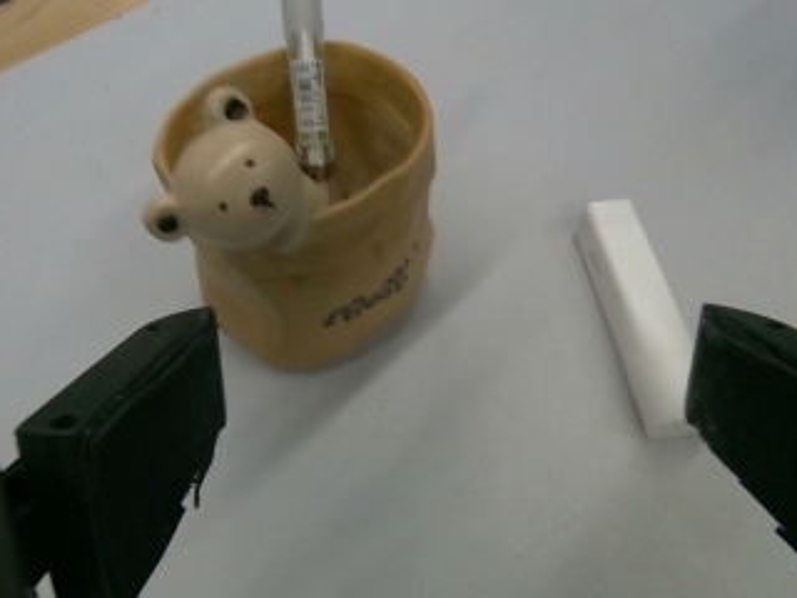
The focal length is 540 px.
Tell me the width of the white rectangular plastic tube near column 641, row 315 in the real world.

Approx. 23 millimeters.

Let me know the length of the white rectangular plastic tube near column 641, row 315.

Approx. 89 millimeters.

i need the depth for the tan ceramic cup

Approx. 157 millimeters.

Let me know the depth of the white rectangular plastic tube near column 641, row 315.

Approx. 184 millimeters.

